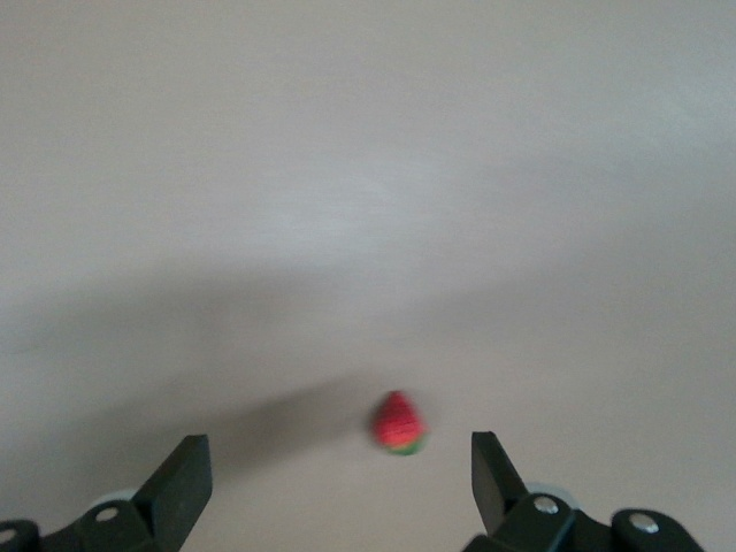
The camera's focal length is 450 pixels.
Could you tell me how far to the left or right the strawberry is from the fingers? right 29 mm
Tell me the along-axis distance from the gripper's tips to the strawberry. ~105 mm
